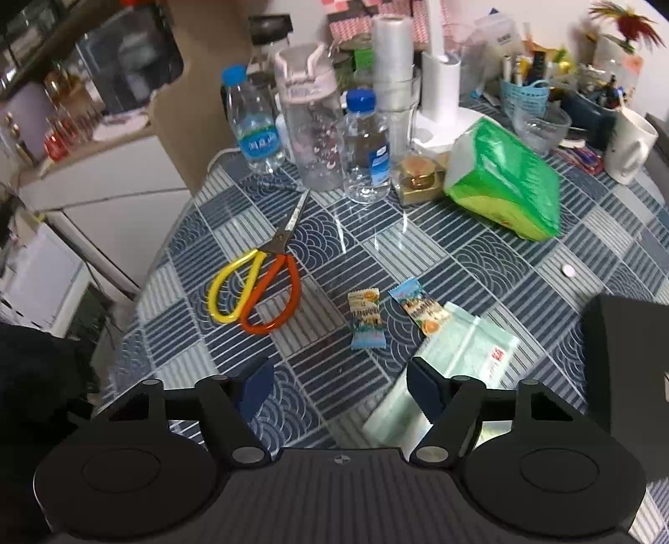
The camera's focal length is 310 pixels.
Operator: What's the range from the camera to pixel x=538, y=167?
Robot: Around 300 mm.
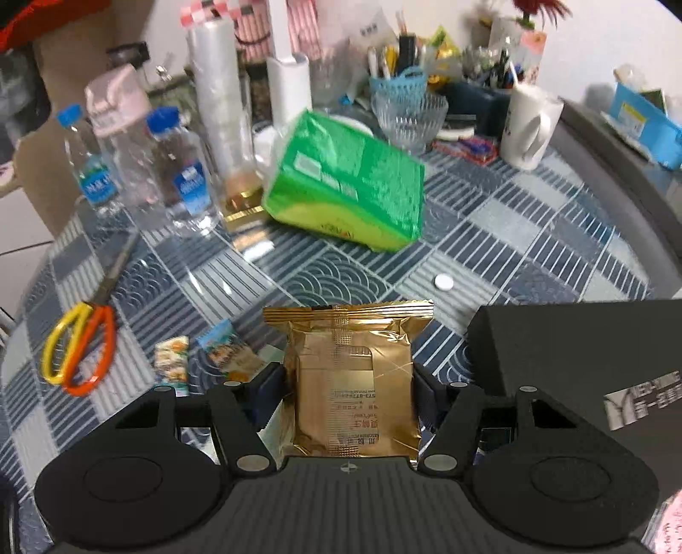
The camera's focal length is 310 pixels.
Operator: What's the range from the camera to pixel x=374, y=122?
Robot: Around 474 mm.
